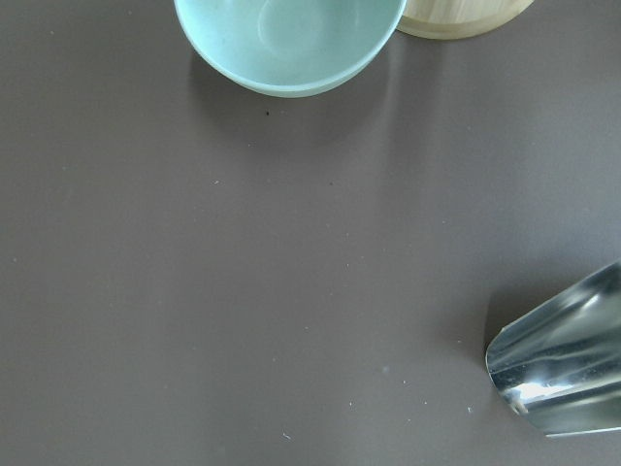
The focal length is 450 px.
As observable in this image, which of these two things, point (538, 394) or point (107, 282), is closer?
point (538, 394)

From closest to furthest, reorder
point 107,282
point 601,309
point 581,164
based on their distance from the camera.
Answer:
1. point 601,309
2. point 581,164
3. point 107,282

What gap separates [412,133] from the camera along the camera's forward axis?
0.298 m

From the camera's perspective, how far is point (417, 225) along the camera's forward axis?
295 mm

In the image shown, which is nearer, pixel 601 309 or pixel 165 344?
pixel 601 309

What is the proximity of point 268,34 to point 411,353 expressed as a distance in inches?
9.18

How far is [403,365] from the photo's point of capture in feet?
0.956

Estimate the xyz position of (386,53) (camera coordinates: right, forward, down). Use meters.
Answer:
(0.050, 0.302, -0.120)

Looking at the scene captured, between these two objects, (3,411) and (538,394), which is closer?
(538,394)

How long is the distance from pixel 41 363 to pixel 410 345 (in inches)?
9.97

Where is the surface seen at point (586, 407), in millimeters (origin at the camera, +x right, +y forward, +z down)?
(162, 263, 103)

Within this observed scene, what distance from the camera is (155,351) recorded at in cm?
30.4

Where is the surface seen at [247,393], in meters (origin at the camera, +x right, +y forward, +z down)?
(-0.042, 0.298, 0.108)

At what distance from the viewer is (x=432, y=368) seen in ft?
0.951

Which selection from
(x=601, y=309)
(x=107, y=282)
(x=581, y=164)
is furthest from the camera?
(x=107, y=282)

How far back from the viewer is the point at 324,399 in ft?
0.966

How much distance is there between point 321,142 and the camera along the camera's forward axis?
30.3 cm

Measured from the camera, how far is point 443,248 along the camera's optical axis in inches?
11.53

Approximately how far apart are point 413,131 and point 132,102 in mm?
195

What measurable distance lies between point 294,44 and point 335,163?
3.35 inches

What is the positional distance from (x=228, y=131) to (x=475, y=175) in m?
0.168

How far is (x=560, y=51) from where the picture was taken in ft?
0.962

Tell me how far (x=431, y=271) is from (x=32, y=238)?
276 mm
